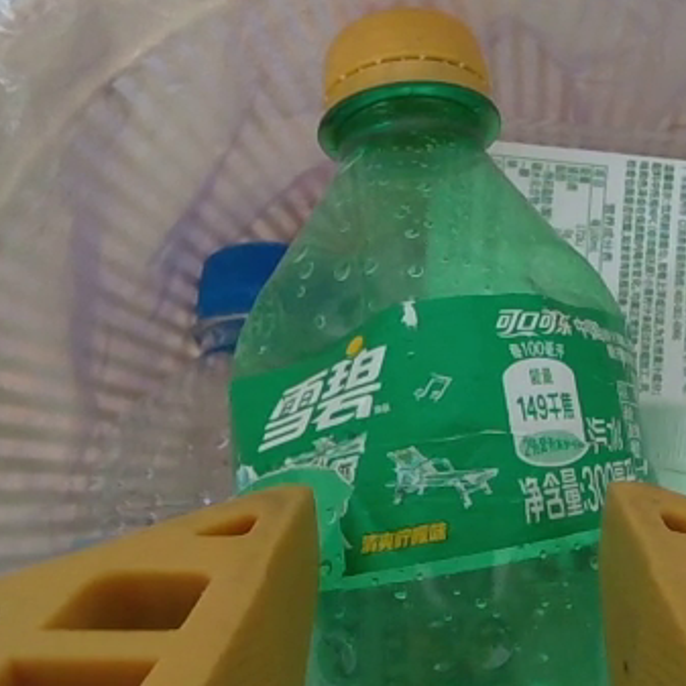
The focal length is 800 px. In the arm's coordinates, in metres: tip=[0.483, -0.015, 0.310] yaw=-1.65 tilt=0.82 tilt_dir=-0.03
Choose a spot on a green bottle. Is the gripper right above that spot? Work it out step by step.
Green bottle: pixel (440, 402)
Going straight down, the gripper lands at: (461, 522)
Error right in the image ≈ -0.002 m
Error up in the image ≈ 0.014 m
Image right, in the arm's axes = (cos(yaw), sin(yaw)) = (cos(-1.65), sin(-1.65)) = (-0.079, -0.997)
Image up, in the arm's axes = (-sin(yaw), cos(yaw)) = (0.997, -0.079)
Move = error right × image right + error up × image up = -0.002 × (-0.079, -0.997) + 0.014 × (0.997, -0.079) = (0.014, 0.001) m
Target = tip + move = (0.483, -0.015) + (0.014, 0.001) = (0.497, -0.014) m
Distance to move = √(0.014² + 0.001²) = 0.014 m
Lined up (within 0.02 m)? 0.014 < 0.02, so yes
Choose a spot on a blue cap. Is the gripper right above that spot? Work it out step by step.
Blue cap: pixel (241, 283)
Going straight down, the gripper lands at: (461, 522)
Error right in the image ≈ -0.052 m
Error up in the image ≈ 0.050 m
Image right, in the arm's axes = (cos(yaw), sin(yaw)) = (cos(-1.65), sin(-1.65)) = (-0.079, -0.997)
Image up, in the arm's axes = (-sin(yaw), cos(yaw)) = (0.997, -0.079)
Move = error right × image right + error up × image up = -0.052 × (-0.079, -0.997) + 0.050 × (0.997, -0.079) = (0.054, 0.048) m
Target = tip + move = (0.483, -0.015) + (0.054, 0.048) = (0.537, 0.033) m
Distance to move = √(0.054² + 0.048²) = 0.072 m
Lined up (within 0.02 m)? 0.072 ≥ 0.02, so no
